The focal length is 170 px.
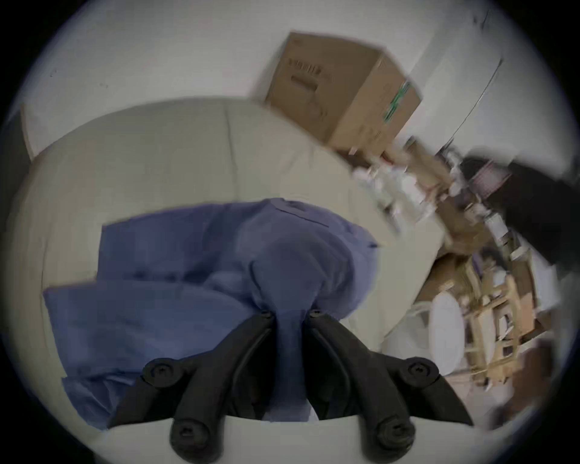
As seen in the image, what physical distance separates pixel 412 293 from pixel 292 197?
1.195 ft

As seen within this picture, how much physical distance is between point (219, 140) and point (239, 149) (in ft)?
0.231

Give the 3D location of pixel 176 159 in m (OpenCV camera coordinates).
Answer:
(-0.260, -0.169, 0.315)

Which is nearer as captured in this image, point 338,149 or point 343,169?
point 343,169

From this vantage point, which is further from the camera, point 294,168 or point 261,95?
point 261,95

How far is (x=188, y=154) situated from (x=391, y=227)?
57.1 cm

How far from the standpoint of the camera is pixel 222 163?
35.1 cm

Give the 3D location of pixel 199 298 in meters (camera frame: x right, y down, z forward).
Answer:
(-0.109, 0.078, 0.178)

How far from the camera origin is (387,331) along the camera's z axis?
0.253 meters

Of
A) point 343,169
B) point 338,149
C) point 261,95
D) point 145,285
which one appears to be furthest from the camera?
point 261,95

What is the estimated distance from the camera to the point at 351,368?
0.047 m

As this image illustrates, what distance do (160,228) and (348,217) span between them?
1.237ft

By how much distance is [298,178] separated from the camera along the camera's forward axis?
40.8 cm

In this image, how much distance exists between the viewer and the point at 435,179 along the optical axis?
0.995 metres

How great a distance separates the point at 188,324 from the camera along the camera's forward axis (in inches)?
6.21

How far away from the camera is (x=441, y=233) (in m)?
0.596

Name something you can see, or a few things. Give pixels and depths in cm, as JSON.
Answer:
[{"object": "olive bed", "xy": [175, 157], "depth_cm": 31.6}, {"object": "blue shirt", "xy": [175, 275], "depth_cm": 19.0}]

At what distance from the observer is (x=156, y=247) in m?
0.195
